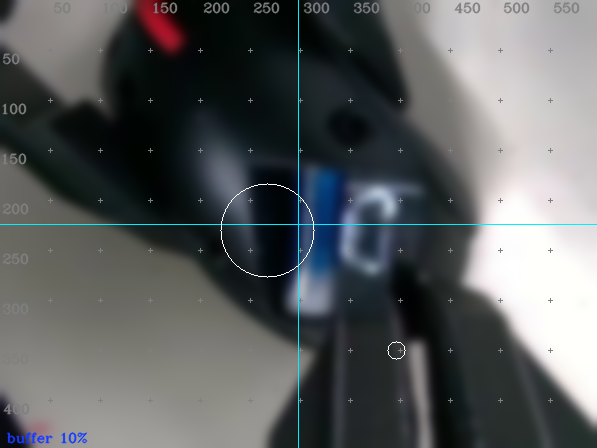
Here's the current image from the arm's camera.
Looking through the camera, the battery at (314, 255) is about 13.0 cm away.
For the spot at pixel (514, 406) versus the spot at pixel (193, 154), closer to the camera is the spot at pixel (514, 406).
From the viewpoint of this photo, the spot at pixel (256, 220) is 13.1 cm away.
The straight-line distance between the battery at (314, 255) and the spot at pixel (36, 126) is 6.6 cm.
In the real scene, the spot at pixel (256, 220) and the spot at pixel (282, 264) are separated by 1.1 cm, point to point.
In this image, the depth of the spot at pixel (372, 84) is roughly 12.7 cm.
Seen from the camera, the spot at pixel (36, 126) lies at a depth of 13.7 cm.
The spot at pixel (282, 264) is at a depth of 13.4 cm.
